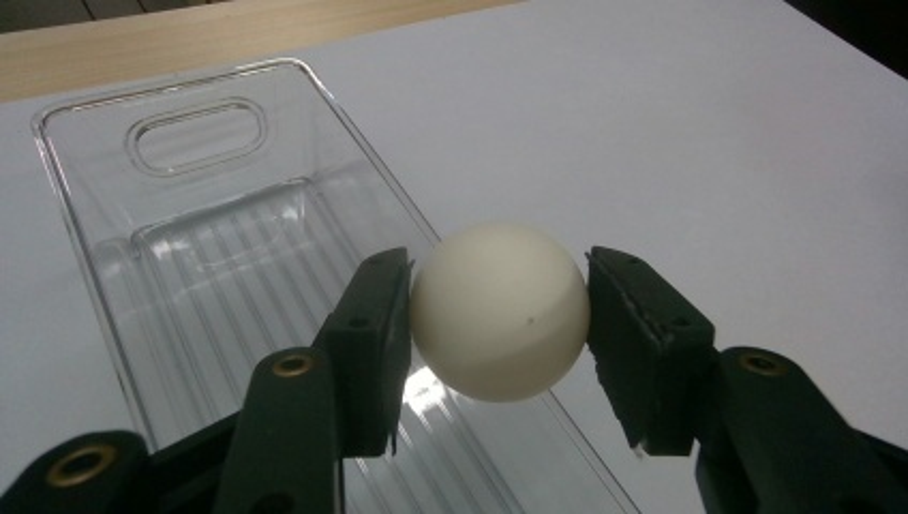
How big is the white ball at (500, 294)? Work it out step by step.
Actual span: about 3.4 cm
Opposite edges: (500, 223), (500, 399)
Apparent span = 399 - 223 = 176 px
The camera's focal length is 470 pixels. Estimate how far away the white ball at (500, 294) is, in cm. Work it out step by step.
Depth = focal length * actual span / apparent span = 470 * 3.4 / 176 = 9.1 cm
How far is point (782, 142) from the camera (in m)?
0.362
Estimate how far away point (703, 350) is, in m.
0.069
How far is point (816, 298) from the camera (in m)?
0.277
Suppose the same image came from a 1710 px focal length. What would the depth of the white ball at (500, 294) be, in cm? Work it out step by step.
Depth = focal length * actual span / apparent span = 1710 * 3.4 / 176 = 33.0 cm
